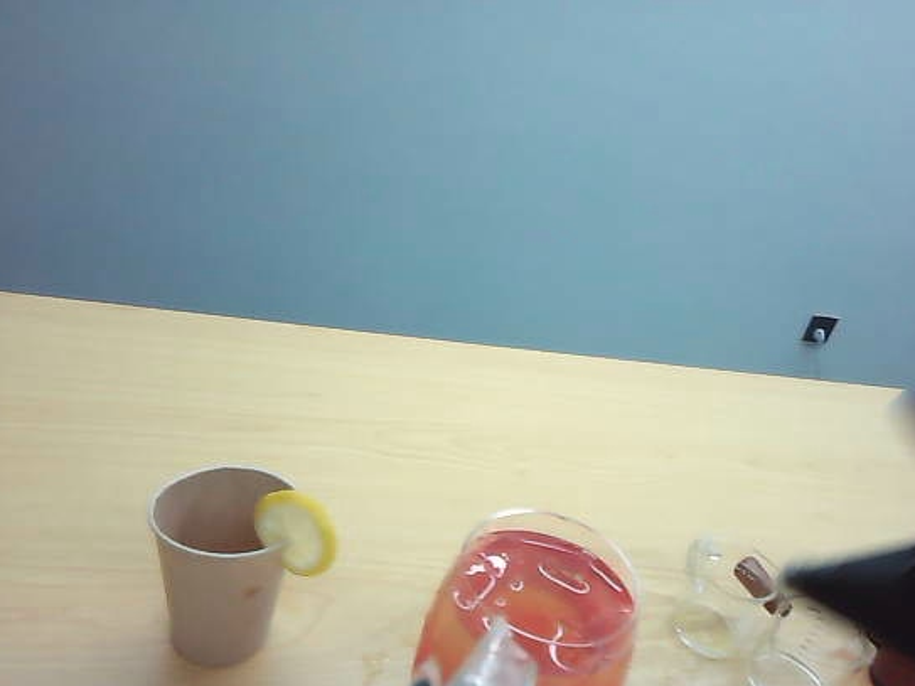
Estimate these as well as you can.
<question>What is the real-world size of the lemon slice at its longest?</question>
<answer>0.047 meters</answer>
<question>For my depth test, please say which of the measuring cup at (x=802, y=664) and the lemon slice is the farther object.</question>
<answer>The measuring cup</answer>
